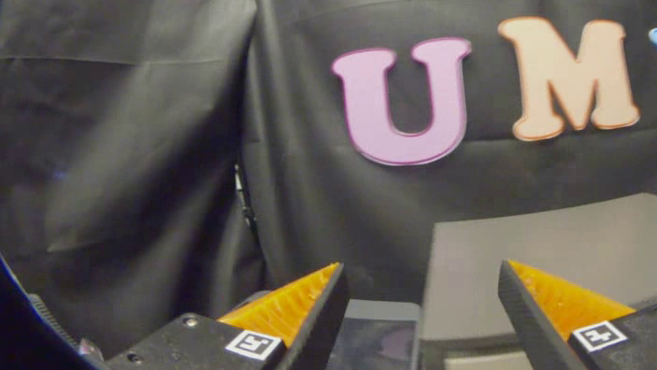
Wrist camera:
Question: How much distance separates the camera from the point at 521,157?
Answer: around 30.8cm

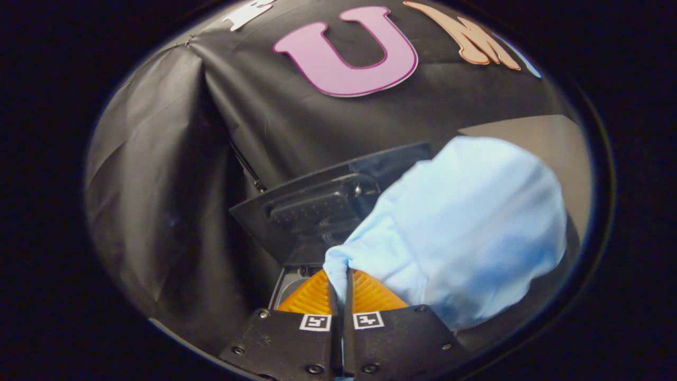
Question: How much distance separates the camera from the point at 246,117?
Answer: around 36.9cm

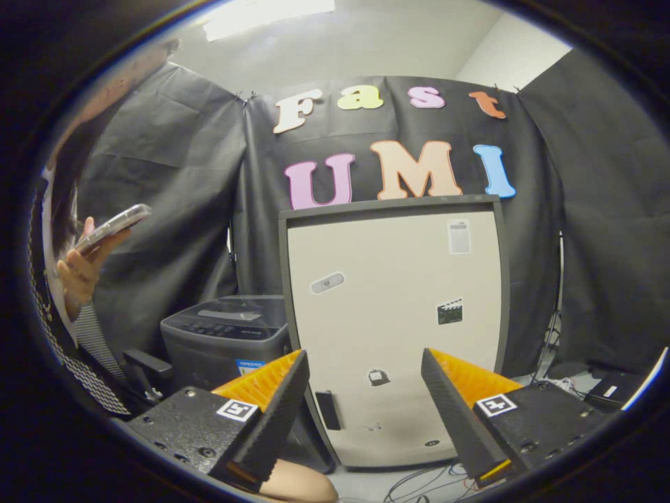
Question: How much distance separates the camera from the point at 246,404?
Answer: around 6.8cm

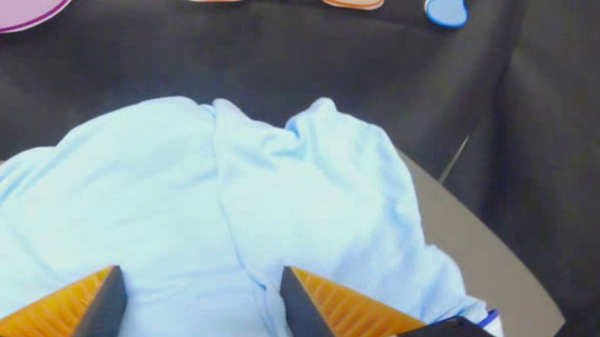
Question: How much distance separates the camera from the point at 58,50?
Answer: around 32.2cm

